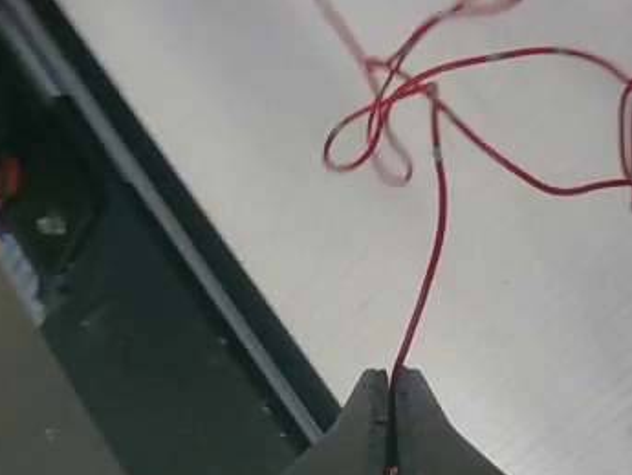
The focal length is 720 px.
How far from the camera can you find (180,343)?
0.372m

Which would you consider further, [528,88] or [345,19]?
[345,19]

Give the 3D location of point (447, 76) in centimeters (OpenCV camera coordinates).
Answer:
(4.8, -5.8, 25.8)

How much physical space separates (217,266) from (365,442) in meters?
0.258

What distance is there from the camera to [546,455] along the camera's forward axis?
25.1cm

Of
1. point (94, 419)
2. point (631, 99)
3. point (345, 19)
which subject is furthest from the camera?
point (94, 419)

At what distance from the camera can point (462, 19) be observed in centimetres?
25.2

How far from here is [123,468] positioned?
42.2 cm

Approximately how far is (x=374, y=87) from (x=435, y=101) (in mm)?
27

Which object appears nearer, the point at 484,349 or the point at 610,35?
the point at 610,35

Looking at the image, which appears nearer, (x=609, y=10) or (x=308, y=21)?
(x=609, y=10)

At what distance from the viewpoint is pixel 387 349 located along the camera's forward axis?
29.1 cm

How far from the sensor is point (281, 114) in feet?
1.019

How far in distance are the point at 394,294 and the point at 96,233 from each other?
190 millimetres

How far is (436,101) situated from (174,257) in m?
0.166

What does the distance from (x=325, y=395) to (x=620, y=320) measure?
14.1cm

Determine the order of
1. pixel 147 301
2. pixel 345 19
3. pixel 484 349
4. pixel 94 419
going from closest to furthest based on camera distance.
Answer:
pixel 484 349 < pixel 345 19 < pixel 147 301 < pixel 94 419

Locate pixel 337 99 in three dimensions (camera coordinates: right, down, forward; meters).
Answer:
(0.009, -0.054, 0.291)

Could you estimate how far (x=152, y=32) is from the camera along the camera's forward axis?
0.356 metres

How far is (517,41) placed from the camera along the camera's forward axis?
0.239 metres

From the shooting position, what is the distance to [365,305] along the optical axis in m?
0.296

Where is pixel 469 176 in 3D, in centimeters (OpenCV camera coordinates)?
(5.6, -2.2, 25.7)

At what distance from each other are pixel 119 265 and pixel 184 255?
0.152 feet
